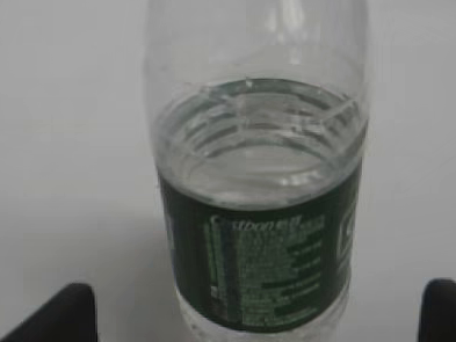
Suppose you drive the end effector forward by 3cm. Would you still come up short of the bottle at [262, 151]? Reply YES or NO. YES.
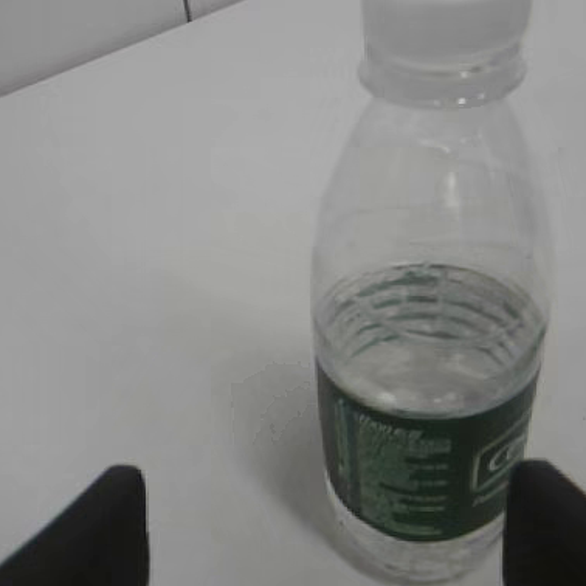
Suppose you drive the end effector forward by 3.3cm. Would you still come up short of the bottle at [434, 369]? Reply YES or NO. YES.
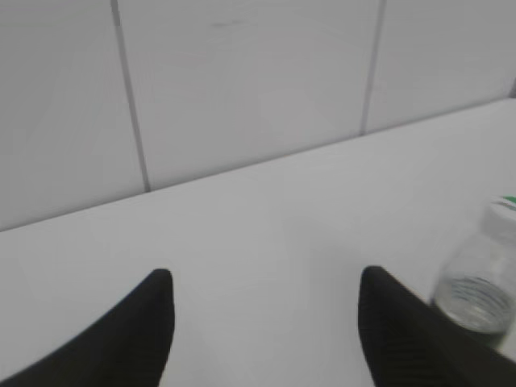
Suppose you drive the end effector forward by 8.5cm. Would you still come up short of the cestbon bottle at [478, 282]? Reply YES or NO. YES.
